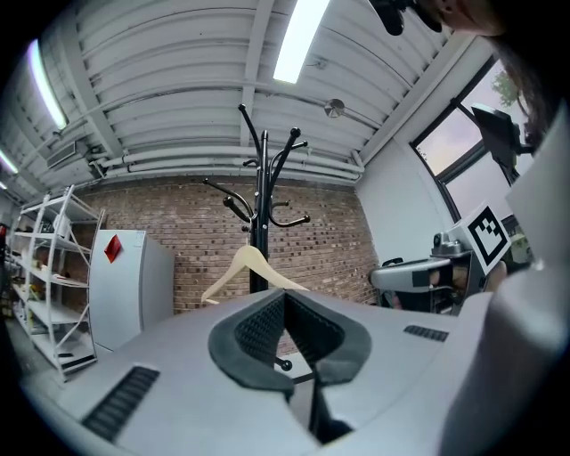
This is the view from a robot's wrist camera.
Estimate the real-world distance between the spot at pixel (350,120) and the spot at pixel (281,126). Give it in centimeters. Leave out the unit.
98.1
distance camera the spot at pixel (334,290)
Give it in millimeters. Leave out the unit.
1483
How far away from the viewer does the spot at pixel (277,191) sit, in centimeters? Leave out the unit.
180.7
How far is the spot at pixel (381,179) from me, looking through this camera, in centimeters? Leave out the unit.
183.1
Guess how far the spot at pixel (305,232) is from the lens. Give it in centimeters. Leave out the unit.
167.3
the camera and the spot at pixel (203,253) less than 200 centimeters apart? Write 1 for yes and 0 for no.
1
